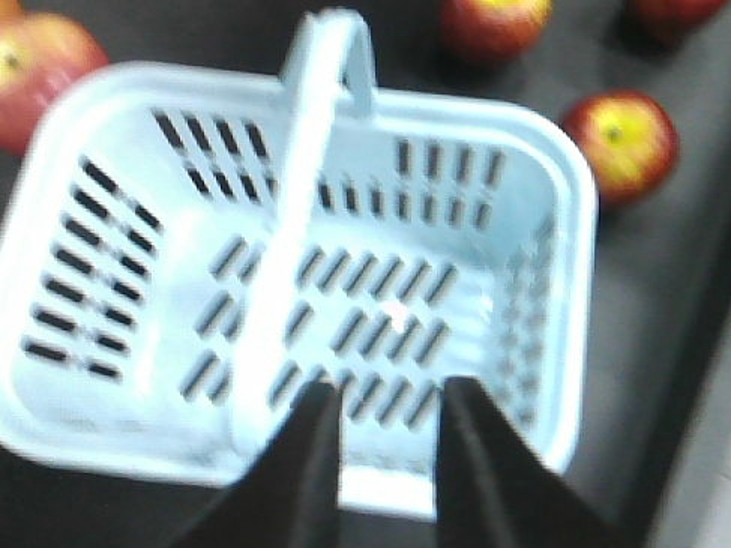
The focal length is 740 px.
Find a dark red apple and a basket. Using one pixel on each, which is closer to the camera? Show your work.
Dark red apple: pixel (626, 137), depth ≈ 43.5 cm
Basket: pixel (222, 239), depth ≈ 48.9 cm
Comparison: 43.5 < 48.9
Answer: dark red apple
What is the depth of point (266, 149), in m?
0.429
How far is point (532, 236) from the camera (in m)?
0.405
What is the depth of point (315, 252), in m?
0.486
